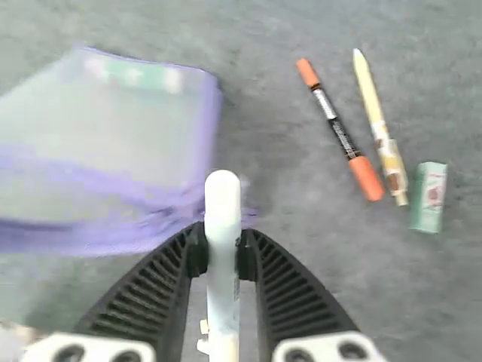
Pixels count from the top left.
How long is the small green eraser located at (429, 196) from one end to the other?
6.0 centimeters

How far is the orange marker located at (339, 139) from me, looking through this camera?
30.4 centimeters

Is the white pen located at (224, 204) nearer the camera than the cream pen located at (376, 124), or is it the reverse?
The white pen

